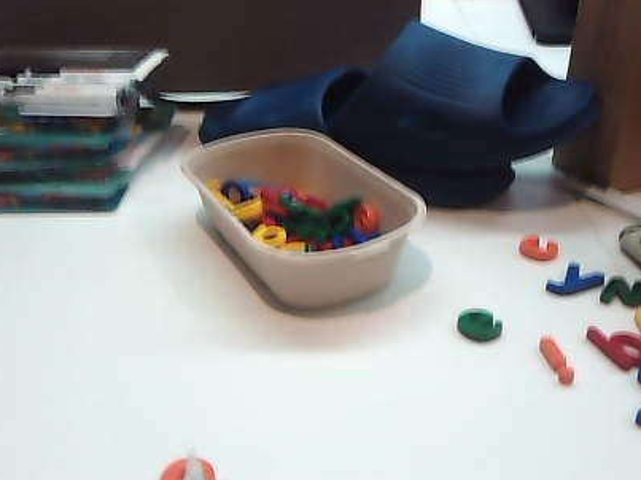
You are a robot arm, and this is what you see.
[request] Is pixel (178, 13) more remote from the camera than pixel (559, 185)?
[reply] Yes.
[request] Between pixel (449, 421) and pixel (372, 250), how far is it?
[reply] 3.9in.
[request] What is the distance between the camera and pixel (422, 34)?
[reply] 21.1in.
[request] If you stretched a string from pixel (178, 13) straight to pixel (330, 275), how long would it be?
[reply] 15.1in.
[request] Give me the depth of pixel (372, 250).
[reply] 15.7in.
